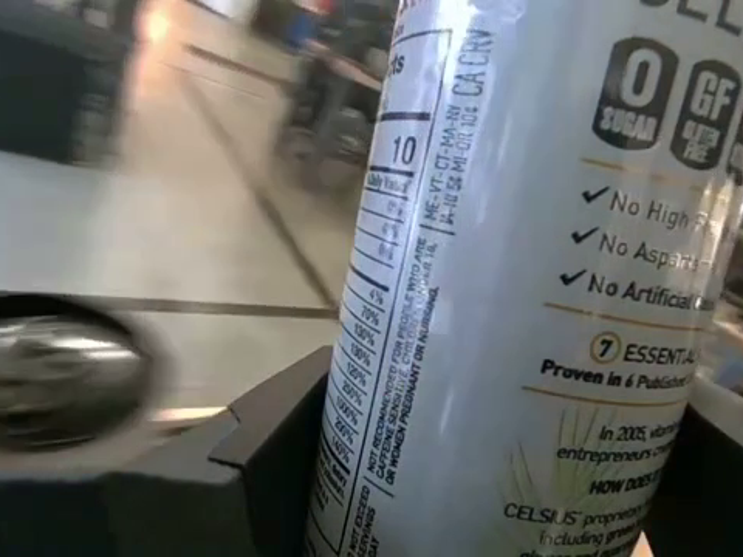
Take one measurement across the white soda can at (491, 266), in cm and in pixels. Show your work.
Physical size ~ 5.1 cm
Opposite edges: (355, 242), (713, 307)
Size in pixels = sqrt((713 - 355)**2 + (307 - 242)**2) = 364 px
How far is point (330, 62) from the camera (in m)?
3.34
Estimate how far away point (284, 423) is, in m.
0.07
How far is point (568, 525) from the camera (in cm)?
6.5
